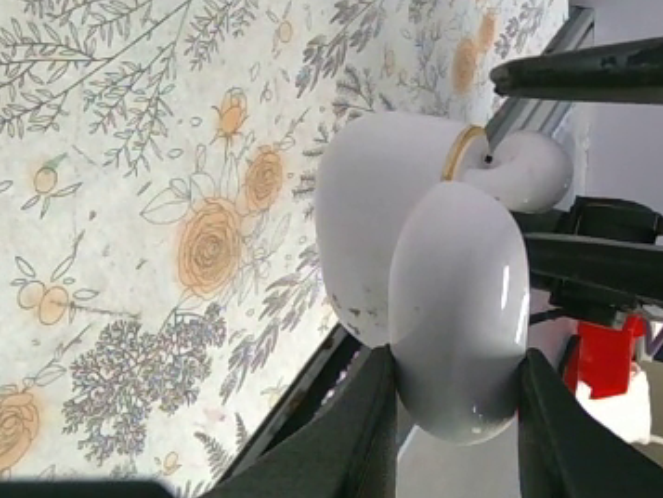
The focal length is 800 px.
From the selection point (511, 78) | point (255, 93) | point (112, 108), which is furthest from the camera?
point (255, 93)

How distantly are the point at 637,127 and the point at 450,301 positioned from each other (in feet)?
2.60

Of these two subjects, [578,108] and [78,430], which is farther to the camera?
[578,108]

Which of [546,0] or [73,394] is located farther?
[546,0]

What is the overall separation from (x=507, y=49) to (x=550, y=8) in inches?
4.00

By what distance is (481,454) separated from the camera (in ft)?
2.49

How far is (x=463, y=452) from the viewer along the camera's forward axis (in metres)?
0.70

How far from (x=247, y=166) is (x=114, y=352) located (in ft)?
0.31

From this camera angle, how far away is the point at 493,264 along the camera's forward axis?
12.0 centimetres

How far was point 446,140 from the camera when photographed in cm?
13.8

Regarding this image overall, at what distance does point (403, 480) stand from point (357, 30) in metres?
0.34

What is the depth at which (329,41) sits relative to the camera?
38.4 centimetres

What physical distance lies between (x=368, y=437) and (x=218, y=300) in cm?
25.9

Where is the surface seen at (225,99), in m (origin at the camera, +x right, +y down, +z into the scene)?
(-0.040, -0.060, 0.331)

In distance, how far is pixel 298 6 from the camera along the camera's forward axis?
1.171 ft

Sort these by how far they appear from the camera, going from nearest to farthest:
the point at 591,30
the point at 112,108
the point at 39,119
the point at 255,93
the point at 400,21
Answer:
the point at 39,119, the point at 112,108, the point at 255,93, the point at 400,21, the point at 591,30

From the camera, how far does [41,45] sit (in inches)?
10.01

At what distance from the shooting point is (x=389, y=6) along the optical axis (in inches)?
16.71

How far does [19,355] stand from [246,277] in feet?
0.38

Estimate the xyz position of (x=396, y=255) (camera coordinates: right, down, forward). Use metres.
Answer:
(0.011, 0.001, 0.127)

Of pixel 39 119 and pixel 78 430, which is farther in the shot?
pixel 78 430

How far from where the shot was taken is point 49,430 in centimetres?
29.0

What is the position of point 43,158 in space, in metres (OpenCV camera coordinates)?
(-0.086, -0.028, 0.264)
